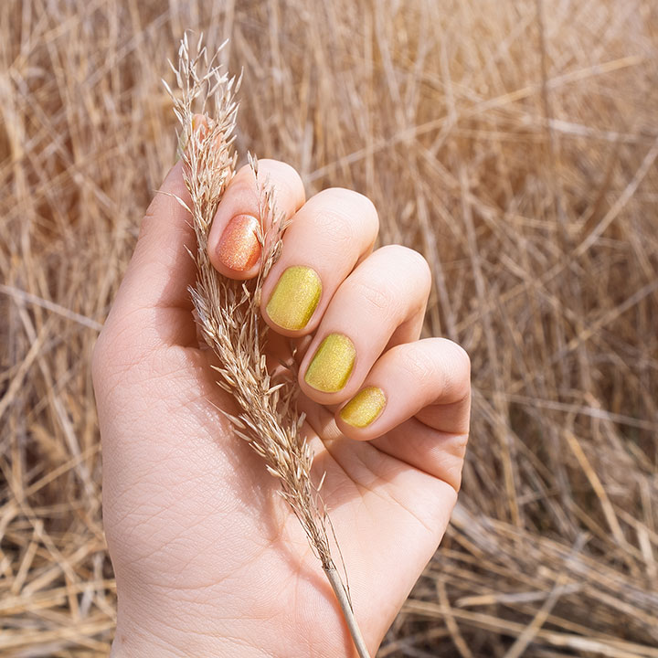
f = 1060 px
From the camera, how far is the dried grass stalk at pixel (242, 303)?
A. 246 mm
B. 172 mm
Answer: A
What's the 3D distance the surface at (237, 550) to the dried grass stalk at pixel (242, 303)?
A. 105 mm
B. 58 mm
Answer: B
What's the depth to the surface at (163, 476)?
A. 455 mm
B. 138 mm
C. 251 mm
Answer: C
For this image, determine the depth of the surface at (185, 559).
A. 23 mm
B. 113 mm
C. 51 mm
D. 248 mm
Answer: D
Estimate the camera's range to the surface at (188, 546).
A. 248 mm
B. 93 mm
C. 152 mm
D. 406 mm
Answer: A
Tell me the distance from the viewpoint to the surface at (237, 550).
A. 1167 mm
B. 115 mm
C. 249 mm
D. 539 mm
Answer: C
